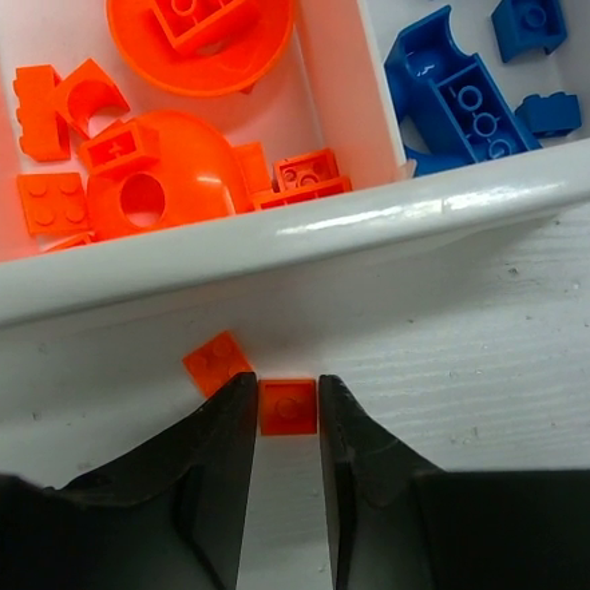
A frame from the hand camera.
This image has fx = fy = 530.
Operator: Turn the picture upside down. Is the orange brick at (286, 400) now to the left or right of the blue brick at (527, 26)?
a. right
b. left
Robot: a.
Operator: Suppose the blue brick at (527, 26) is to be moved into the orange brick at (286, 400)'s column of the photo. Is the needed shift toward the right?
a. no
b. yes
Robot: a.
